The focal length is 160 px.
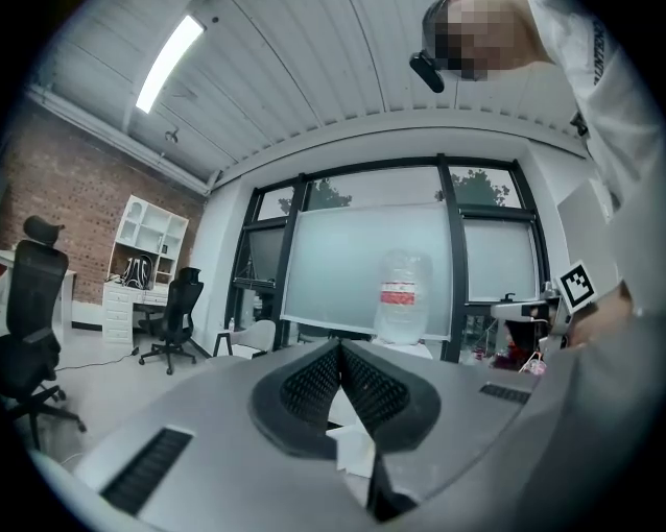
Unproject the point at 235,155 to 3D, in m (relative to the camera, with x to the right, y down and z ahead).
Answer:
(-1.483, -1.652, 1.858)

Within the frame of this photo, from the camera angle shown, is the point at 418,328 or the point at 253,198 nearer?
the point at 418,328

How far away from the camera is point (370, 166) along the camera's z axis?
1573 millimetres

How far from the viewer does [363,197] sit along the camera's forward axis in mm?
1577

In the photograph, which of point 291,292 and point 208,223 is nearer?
point 291,292

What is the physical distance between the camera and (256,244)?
6.804ft

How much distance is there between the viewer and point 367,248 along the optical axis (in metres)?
1.432

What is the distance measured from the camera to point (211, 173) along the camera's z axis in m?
2.171

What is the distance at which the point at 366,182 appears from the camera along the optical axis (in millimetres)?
1603

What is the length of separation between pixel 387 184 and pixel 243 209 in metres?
2.019

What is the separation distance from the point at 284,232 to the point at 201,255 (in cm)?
148.3

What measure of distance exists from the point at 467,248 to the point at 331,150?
5.490ft

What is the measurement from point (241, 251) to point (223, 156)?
5.052 ft

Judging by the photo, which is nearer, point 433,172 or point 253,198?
point 433,172

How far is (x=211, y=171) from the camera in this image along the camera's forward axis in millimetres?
2137

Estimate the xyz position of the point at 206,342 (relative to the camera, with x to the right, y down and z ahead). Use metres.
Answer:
(-1.652, 1.005, 1.620)

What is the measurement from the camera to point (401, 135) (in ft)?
3.868

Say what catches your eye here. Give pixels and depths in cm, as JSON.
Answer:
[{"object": "bottle", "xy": [403, 297], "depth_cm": 66.1}]
